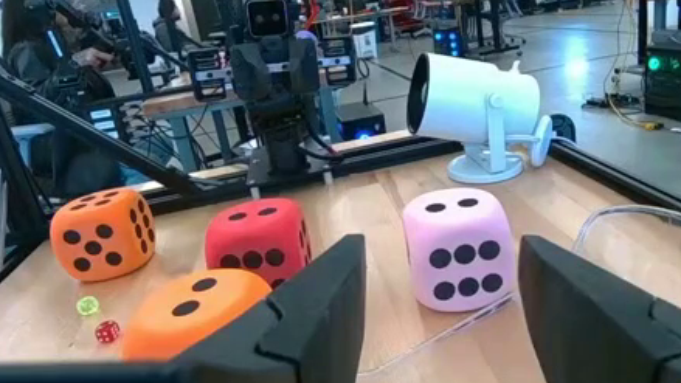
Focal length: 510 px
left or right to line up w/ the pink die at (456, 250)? Right.
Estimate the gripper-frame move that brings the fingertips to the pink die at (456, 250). Right by 3.1 cm, then down by 13.8 cm, then forward by 24.4 cm.
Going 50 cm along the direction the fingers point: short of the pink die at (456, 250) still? No.
